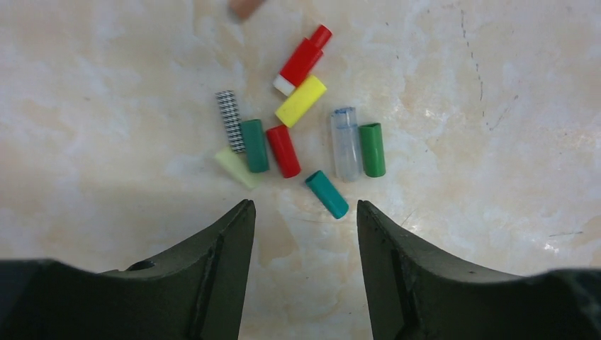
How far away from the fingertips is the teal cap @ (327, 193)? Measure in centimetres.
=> 3.8 centimetres
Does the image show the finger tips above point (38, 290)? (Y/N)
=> Y
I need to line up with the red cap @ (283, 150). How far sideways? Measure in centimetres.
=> left by 1.3 centimetres
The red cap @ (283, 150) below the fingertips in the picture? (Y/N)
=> N
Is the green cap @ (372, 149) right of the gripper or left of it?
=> right
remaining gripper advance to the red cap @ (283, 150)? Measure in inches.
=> 1.6 inches
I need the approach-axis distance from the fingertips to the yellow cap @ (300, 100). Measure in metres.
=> 0.055 metres
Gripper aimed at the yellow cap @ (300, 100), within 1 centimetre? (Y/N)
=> N
